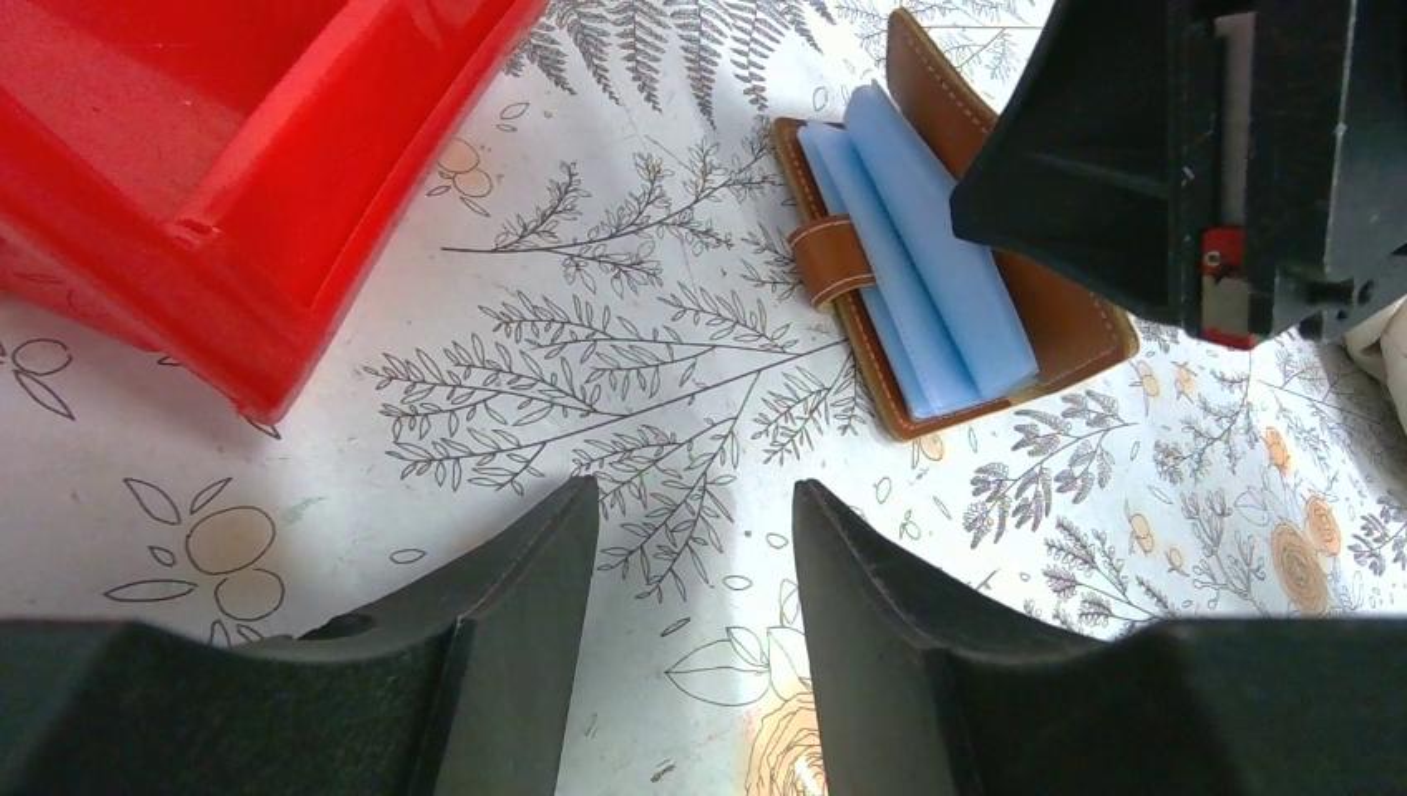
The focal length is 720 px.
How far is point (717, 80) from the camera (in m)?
0.216
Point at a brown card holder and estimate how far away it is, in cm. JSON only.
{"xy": [1082, 335], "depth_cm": 17.0}
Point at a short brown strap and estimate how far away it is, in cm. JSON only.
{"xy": [833, 264], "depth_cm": 19.3}
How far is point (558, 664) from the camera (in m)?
0.110
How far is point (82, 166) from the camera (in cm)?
7.5
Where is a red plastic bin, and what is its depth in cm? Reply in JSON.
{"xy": [158, 156], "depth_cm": 13.2}
